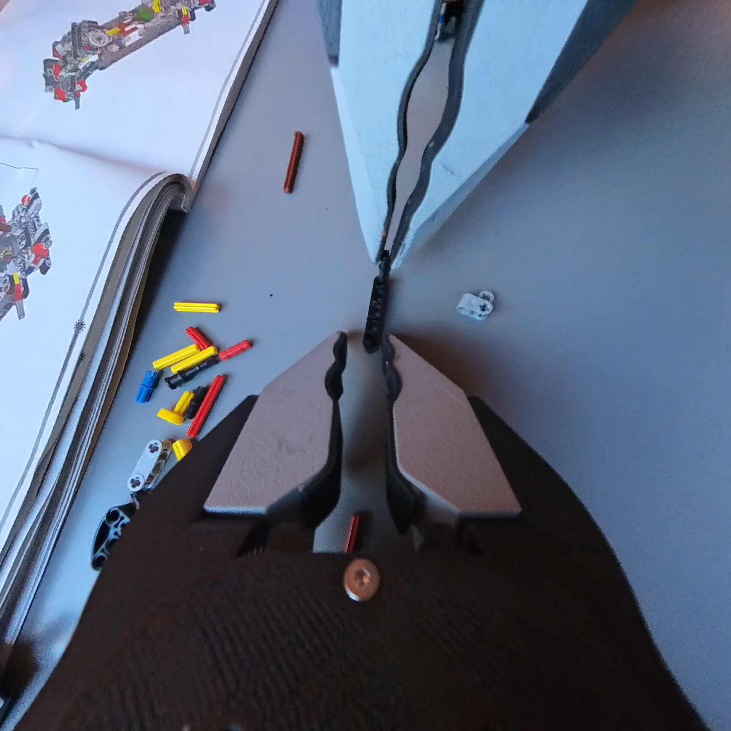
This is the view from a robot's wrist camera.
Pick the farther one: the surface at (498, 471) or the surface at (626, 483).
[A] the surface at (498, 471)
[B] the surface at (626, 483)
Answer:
B
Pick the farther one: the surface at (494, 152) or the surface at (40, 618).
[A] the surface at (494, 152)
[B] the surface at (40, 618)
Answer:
B
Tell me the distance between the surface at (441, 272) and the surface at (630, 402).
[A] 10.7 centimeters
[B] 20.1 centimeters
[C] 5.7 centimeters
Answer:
A
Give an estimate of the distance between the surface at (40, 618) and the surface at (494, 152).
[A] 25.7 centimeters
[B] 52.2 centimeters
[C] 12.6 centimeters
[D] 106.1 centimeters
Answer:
A
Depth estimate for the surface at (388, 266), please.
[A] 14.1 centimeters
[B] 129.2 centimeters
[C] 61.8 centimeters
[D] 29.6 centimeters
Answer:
A
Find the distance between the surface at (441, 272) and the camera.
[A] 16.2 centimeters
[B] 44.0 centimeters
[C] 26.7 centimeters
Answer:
A
